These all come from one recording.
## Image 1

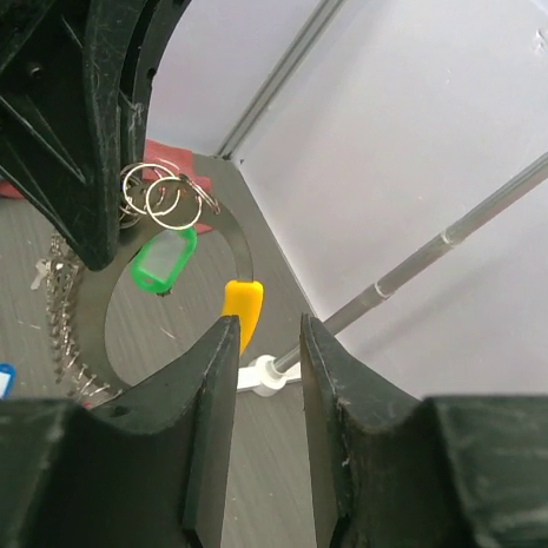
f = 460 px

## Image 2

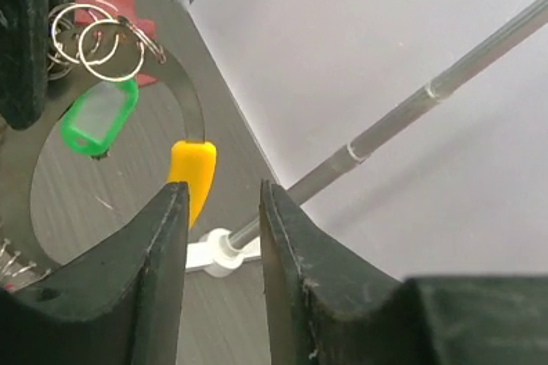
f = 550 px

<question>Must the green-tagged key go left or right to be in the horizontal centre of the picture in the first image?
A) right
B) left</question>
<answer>A</answer>
